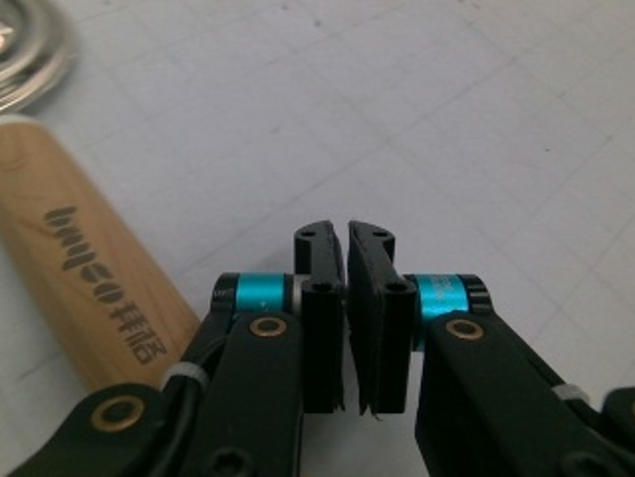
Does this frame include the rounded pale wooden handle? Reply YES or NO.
YES

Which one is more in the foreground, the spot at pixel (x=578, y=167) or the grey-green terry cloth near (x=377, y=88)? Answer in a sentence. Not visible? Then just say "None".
None

